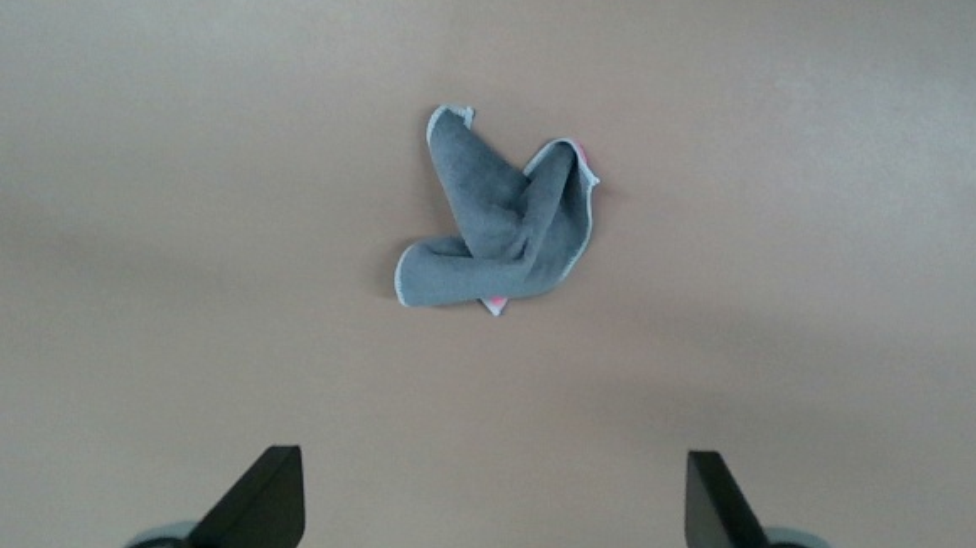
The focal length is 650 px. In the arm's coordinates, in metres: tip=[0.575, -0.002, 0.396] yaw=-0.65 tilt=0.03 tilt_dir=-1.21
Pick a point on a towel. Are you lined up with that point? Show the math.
Towel: at (523, 220)
Going straight down, the gripper lands at: (512, 246)
Error right in the picture ≈ 0.008 m
Error up in the picture ≈ 0.019 m
Picture right, in the arm's axes = (cos(yaw), sin(yaw)) = (cos(-0.65), sin(-0.65)) = (0.796, -0.605)
Picture up, in the arm's axes = (-sin(yaw), cos(yaw)) = (0.605, 0.796)
Move = error right × picture right + error up × picture up = 0.008 × (0.796, -0.605) + 0.019 × (0.605, 0.796) = (0.018, 0.010) m
Target = tip + move = (0.575, -0.002) + (0.018, 0.010) = (0.593, 0.008) m
Length of the move = √(0.018² + 0.010²) = 0.021 m
Lined up (within 0.02 m)? 0.021 ≥ 0.02, so no
